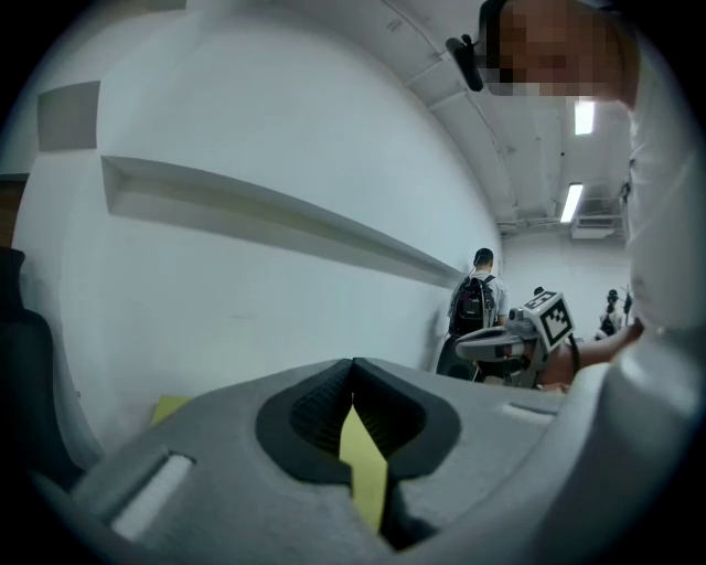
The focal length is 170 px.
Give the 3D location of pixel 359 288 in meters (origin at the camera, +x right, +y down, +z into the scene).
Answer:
(0.033, 0.043, 0.860)

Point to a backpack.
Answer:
(477,304)

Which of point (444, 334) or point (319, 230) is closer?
point (319, 230)

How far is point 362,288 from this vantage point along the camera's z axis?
0.873m

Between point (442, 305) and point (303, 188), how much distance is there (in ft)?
4.829

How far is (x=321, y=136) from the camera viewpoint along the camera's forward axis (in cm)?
54.5

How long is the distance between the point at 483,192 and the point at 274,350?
345.4 cm

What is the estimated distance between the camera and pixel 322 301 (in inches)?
29.26

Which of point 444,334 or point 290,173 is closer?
point 290,173

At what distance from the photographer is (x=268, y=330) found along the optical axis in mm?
607

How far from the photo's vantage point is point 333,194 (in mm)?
592

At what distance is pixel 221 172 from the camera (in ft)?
1.183

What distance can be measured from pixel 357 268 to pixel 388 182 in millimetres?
480

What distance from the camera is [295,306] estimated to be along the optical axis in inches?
26.41

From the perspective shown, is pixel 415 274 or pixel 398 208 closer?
pixel 398 208

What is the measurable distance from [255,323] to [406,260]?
0.946 m

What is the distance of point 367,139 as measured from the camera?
2.265 ft

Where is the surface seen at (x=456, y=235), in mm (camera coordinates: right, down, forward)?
(919, -398, 1316)
